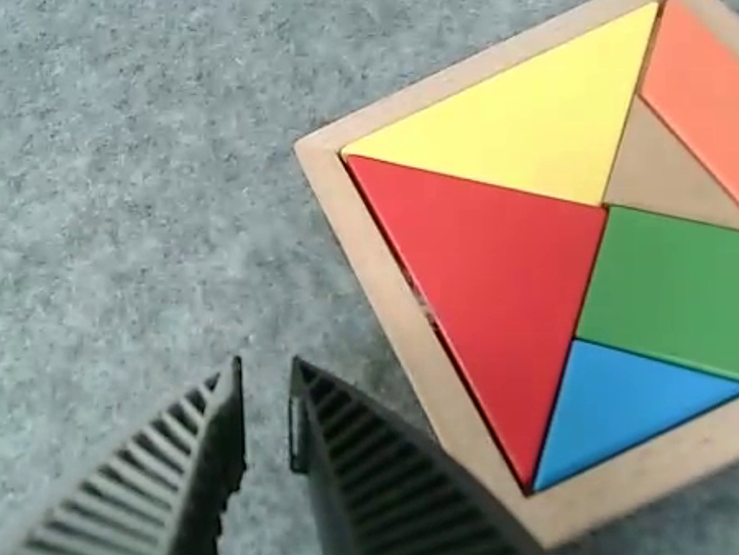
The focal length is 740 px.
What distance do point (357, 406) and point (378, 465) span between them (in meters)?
0.015

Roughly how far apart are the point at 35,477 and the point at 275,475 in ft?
0.196

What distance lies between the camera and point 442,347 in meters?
0.171

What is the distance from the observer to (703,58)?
187 millimetres

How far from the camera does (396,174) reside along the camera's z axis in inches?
7.29

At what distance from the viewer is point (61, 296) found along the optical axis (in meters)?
0.201

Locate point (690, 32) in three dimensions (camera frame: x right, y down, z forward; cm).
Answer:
(7.7, -6.0, 18.7)

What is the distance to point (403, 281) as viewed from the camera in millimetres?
176

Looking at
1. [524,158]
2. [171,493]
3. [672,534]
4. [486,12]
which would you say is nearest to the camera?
[171,493]

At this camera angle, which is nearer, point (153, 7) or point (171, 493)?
point (171, 493)

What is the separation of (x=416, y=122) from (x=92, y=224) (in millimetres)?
98

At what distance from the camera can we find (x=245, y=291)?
191 millimetres

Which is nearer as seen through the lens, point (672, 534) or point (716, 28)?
point (672, 534)

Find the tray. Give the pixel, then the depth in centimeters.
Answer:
(339, 220), 18.6 centimeters

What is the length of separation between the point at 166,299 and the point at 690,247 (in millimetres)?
125

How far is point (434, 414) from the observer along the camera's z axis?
0.164 meters

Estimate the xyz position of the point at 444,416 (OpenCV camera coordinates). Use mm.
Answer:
(16, 30, 163)

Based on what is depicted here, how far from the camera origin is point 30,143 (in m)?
0.232
